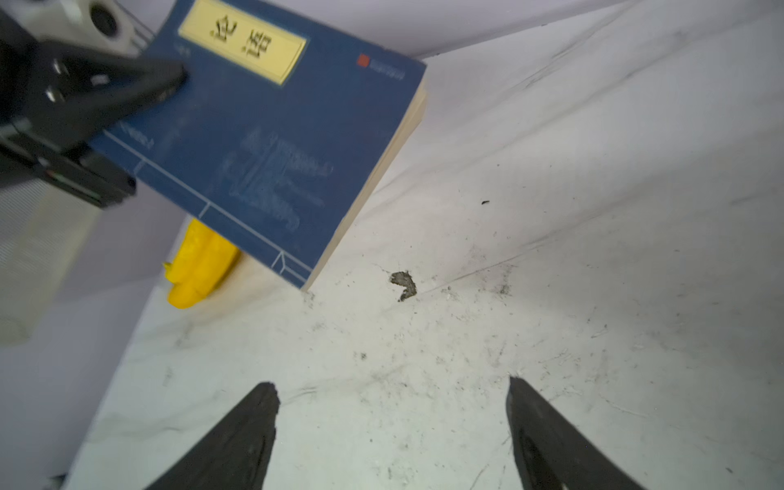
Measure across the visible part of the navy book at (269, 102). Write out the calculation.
Actual span ≈ 13.0 cm
Edge pixels: (194, 216), (322, 25)
Apparent span = sqrt((322 - 194)^2 + (216 - 25)^2) = 230 px
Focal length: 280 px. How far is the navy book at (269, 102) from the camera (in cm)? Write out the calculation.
Distance = focal length * actual span / apparent span = 280 * 13.0 / 230 = 15.8 cm
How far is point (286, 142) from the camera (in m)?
0.158
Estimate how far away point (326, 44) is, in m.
0.166
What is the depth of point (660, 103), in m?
0.209
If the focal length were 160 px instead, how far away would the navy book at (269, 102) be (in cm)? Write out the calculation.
Distance = focal length * actual span / apparent span = 160 * 13.0 / 230 = 9.0 cm
